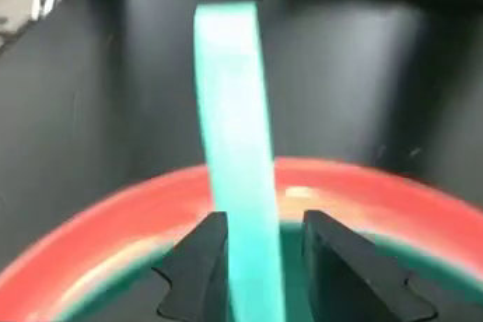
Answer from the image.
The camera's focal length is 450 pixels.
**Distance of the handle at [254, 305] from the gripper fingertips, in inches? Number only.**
0.7

